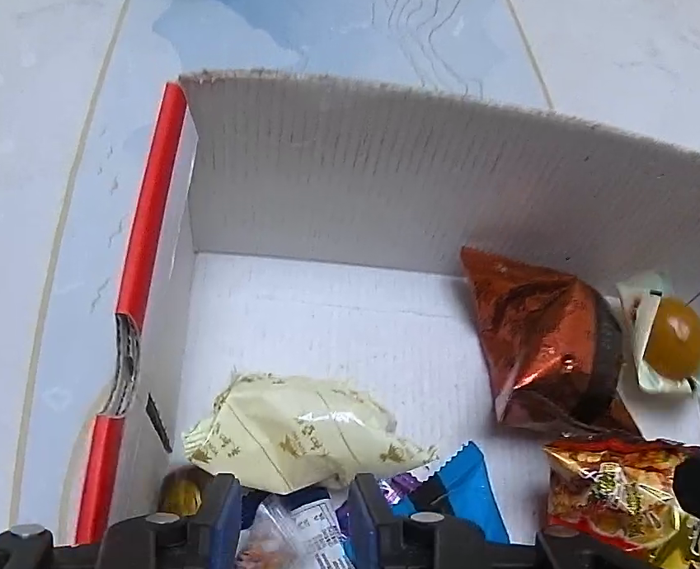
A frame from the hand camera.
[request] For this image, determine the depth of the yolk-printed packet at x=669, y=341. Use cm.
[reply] 27.2 cm
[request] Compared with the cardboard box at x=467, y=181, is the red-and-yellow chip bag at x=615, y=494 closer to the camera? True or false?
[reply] true
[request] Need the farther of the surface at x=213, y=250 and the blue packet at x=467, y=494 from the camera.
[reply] the surface at x=213, y=250
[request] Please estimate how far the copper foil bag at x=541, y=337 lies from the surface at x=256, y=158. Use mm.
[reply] 132 mm
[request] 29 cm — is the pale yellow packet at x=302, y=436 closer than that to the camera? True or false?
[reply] true
